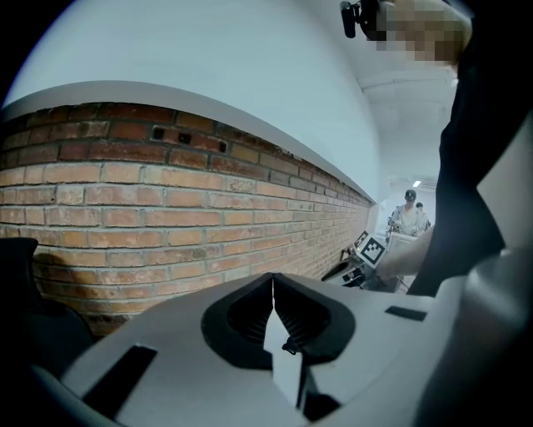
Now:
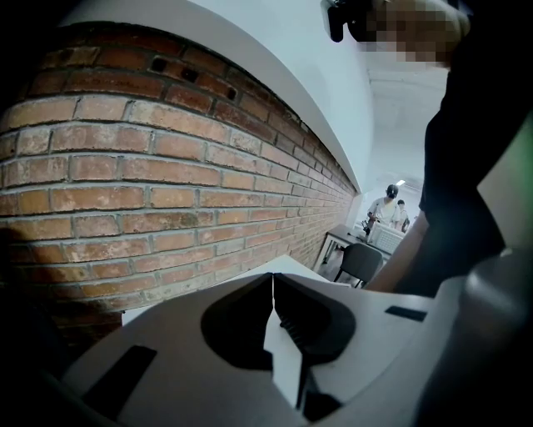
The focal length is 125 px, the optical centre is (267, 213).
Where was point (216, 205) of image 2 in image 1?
[220, 240]
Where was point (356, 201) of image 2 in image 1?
[373, 212]
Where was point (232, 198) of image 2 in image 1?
[235, 232]
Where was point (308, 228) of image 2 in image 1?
[319, 249]
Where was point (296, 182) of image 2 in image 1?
[297, 208]
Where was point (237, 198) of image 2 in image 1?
[239, 232]
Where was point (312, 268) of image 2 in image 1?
hidden
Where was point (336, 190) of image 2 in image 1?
[345, 206]
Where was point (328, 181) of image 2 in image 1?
[334, 200]
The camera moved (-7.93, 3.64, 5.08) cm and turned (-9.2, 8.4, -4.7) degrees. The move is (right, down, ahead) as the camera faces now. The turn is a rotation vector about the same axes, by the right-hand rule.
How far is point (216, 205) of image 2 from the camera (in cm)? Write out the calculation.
Match in image 1: (220, 240)
Lens distortion: small
With the camera's turn undone = (220, 240) rotated by (9.2, -8.4, 4.7) degrees = (198, 216)
Parallax in x = 198 - 216 = -18 px
Pixels from centre = 198 - 267 = -69 px
Depth = (focal length * move right - pixels from centre * move ahead) / parallax = (125 * (-7.93) - (-69) * 5.08) / (-18) = (-991.25 - (-350.52)) / (-18) = -640.73 / (-18) = 35.6 cm
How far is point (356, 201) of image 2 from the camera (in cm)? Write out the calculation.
Match in image 1: (373, 212)
Lens distortion: too large to triangulate
Depth by eye ~ 254.1 cm
